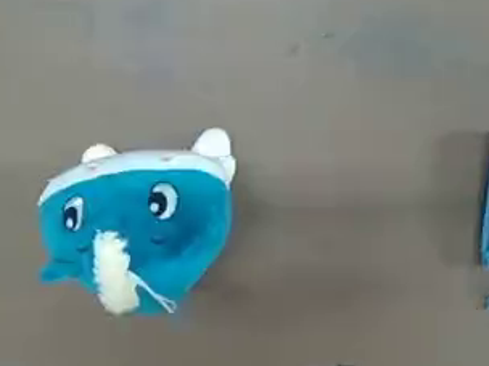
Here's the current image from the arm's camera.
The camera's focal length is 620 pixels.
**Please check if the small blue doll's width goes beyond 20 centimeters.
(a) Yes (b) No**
(b) No

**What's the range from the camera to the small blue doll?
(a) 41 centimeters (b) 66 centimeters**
(a) 41 centimeters

